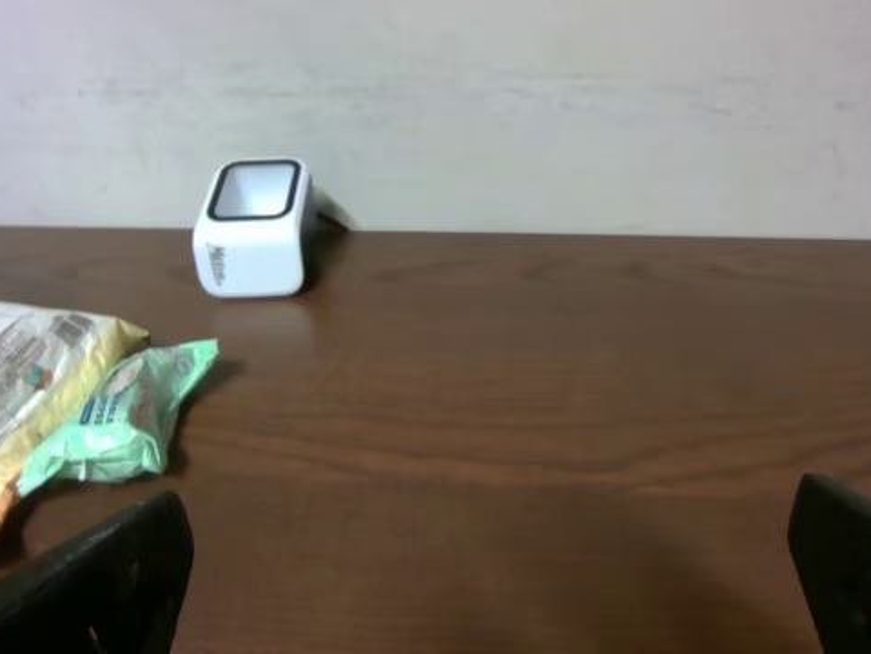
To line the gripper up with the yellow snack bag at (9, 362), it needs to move twenty-seven centimetres left.
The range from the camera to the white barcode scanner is forty-eight centimetres.
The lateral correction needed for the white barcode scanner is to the left.
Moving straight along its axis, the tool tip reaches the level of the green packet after eighteen centimetres.
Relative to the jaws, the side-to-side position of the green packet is nineteen centimetres left.
